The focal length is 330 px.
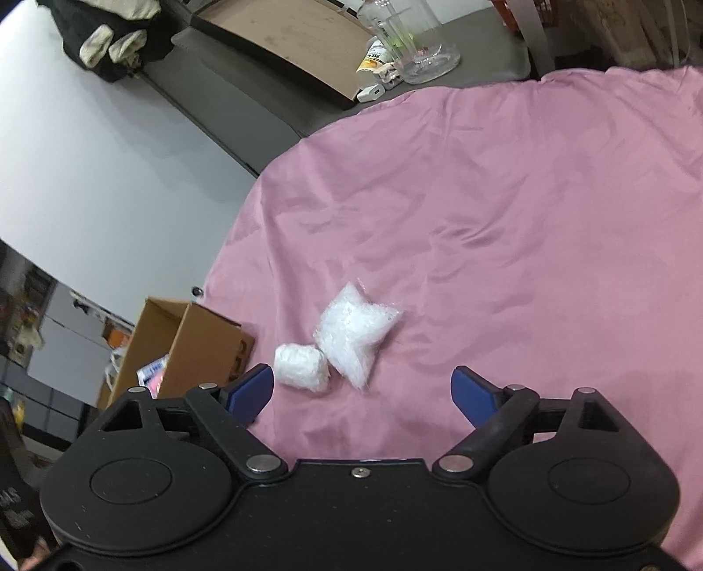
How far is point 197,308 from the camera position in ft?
0.963

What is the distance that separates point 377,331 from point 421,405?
6.4cm

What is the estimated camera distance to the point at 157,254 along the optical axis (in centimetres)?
117.1

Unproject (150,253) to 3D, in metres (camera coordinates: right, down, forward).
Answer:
(-0.863, -0.153, 1.149)

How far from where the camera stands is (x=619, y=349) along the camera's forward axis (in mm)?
140

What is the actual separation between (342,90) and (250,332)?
49.0 cm

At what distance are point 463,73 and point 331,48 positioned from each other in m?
0.342

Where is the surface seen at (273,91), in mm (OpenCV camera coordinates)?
(-172, -390, 542)

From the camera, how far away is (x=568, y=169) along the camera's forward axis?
0.673 feet

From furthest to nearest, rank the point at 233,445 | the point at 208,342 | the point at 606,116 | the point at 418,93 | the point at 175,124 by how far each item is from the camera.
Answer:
the point at 175,124 → the point at 418,93 → the point at 208,342 → the point at 606,116 → the point at 233,445

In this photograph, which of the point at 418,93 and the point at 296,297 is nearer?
the point at 296,297

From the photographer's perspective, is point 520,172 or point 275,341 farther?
point 275,341

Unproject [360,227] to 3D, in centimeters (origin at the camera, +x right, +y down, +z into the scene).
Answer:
(-0.1, -6.2, 31.9)

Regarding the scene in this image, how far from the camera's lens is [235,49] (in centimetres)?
48.8

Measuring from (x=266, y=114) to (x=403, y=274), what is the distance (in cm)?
115.1

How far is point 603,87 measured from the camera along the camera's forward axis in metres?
0.199

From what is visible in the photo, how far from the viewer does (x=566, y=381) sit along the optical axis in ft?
0.502

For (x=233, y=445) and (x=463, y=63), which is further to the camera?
(x=463, y=63)

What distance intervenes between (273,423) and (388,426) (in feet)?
0.386

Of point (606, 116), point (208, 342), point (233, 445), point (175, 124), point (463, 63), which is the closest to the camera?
point (233, 445)

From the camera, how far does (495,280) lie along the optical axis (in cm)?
21.2

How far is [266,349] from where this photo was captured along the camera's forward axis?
322 millimetres

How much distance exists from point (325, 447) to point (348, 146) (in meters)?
0.349
